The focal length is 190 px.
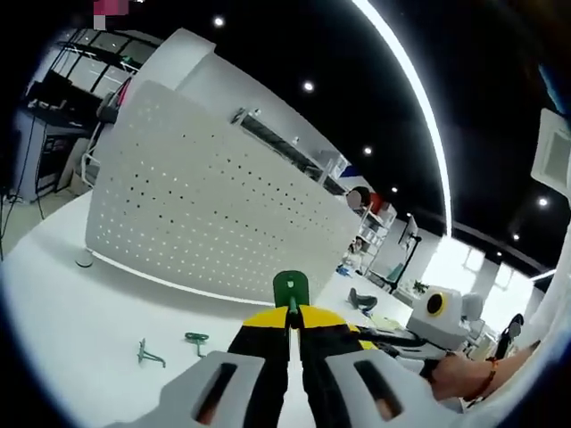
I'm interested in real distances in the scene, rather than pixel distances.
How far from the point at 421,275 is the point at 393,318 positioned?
15.609 ft

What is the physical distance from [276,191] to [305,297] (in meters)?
0.320

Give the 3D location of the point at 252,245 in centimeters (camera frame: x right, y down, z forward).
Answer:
(-8.9, 6.3, 43.0)

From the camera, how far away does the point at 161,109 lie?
0.237 m

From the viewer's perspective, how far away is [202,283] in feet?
1.288

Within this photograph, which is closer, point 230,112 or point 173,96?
point 173,96

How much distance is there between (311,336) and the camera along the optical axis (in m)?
0.068

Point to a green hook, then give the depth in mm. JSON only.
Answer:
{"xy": [290, 287], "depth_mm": 122}

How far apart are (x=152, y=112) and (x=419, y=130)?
319.3 cm

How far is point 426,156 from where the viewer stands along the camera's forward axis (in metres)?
2.602

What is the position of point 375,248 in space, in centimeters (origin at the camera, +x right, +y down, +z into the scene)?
(226.6, 80.0, 465.0)

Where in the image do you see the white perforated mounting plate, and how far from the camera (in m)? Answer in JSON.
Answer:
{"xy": [205, 205], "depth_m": 0.346}

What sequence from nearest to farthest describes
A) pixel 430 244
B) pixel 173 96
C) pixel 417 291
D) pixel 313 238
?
pixel 173 96 < pixel 313 238 < pixel 417 291 < pixel 430 244

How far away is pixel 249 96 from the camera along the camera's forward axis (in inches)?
94.83

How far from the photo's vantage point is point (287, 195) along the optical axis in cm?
43.5

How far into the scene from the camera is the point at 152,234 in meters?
0.302

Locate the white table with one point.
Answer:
[62, 339]

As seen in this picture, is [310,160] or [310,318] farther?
[310,160]

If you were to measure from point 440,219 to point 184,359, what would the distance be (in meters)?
6.156

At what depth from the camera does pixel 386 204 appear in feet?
15.810
